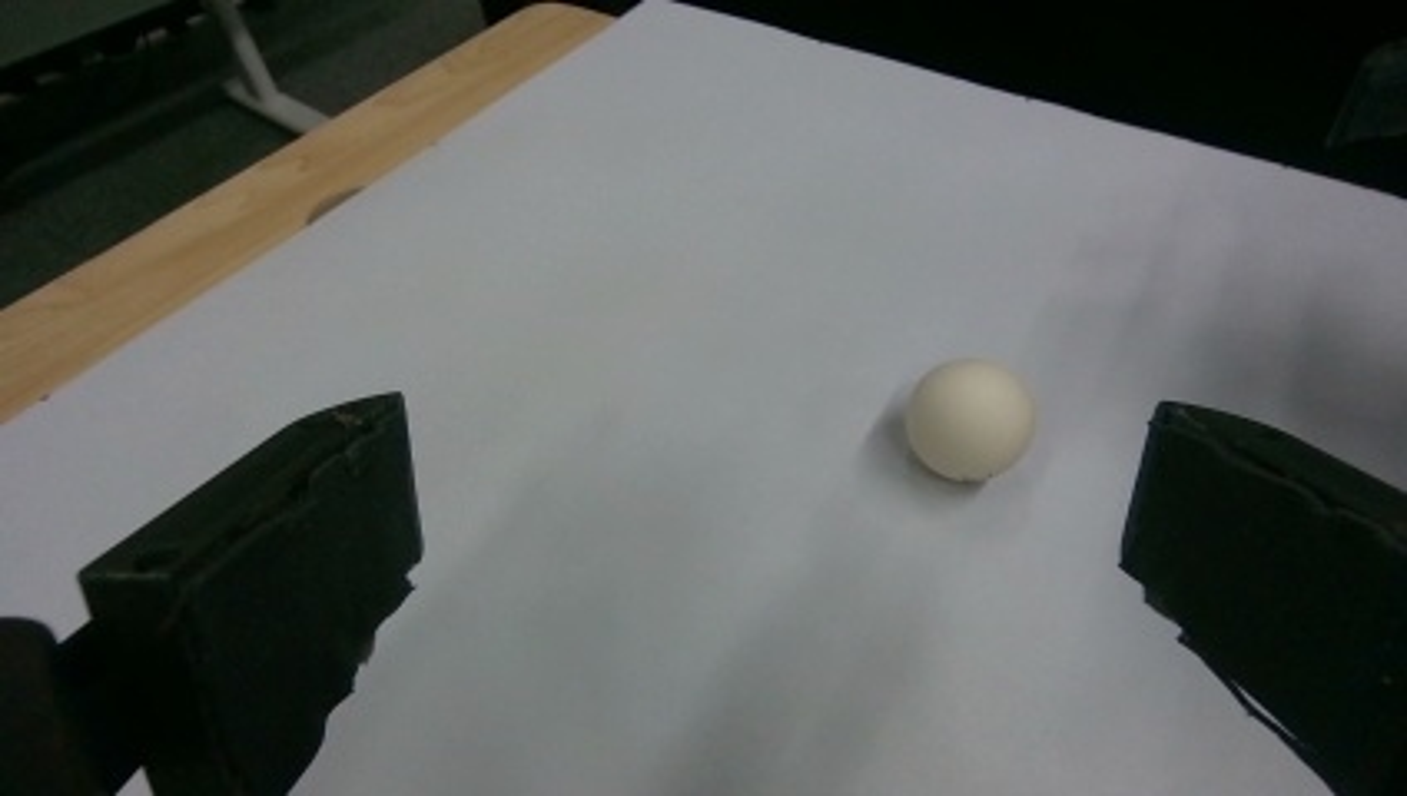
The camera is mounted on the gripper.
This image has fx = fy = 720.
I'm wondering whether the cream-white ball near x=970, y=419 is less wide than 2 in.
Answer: Yes
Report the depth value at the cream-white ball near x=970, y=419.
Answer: The camera is separated from the cream-white ball near x=970, y=419 by 0.218 m.
